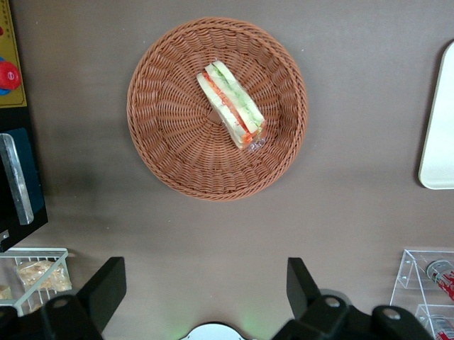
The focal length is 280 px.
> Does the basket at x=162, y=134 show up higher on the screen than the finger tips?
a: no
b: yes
b: yes
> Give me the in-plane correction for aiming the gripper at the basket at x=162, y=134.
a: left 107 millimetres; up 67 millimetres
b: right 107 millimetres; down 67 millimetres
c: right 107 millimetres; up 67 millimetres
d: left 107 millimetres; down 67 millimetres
a: left 107 millimetres; up 67 millimetres
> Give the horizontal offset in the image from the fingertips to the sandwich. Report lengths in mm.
right 19 millimetres
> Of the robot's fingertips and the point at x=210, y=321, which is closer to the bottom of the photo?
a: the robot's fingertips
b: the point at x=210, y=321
b: the point at x=210, y=321
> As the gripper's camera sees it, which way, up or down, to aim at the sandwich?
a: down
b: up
b: up
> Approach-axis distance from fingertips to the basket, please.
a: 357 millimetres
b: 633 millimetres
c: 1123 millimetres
a: 357 millimetres
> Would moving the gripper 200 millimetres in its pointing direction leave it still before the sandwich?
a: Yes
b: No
a: Yes
